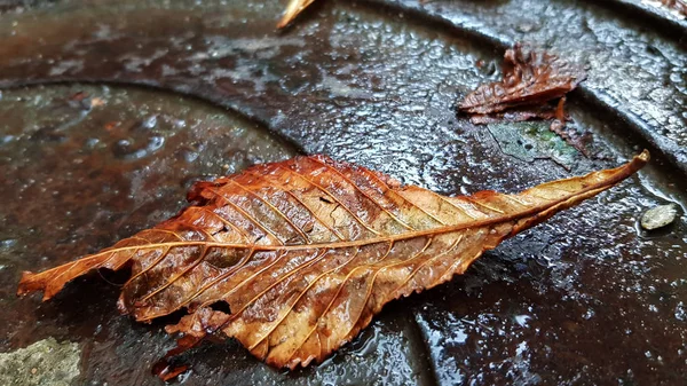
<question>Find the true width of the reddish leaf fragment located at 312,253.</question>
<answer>Roughly 4.1 cm.</answer>
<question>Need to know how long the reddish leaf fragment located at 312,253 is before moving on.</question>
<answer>Roughly 13.5 cm.</answer>
